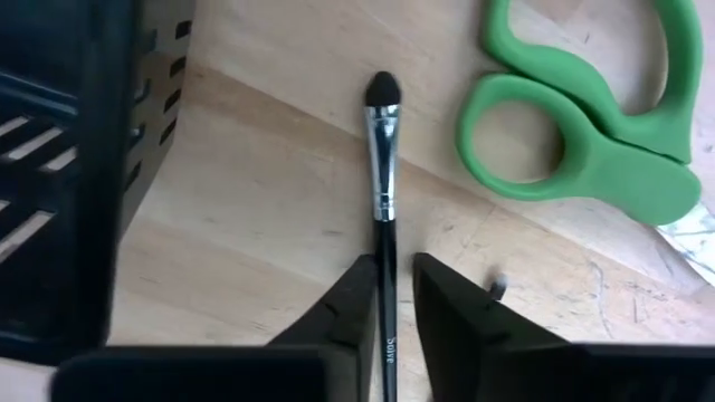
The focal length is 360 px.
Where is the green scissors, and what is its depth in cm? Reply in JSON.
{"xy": [621, 168], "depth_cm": 8.8}
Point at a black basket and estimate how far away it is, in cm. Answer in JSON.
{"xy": [105, 91], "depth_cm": 4.0}
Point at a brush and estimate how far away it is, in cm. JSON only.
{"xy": [383, 95], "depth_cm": 8.3}
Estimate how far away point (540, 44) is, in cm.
7.9
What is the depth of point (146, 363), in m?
0.035
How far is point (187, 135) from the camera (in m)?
0.087
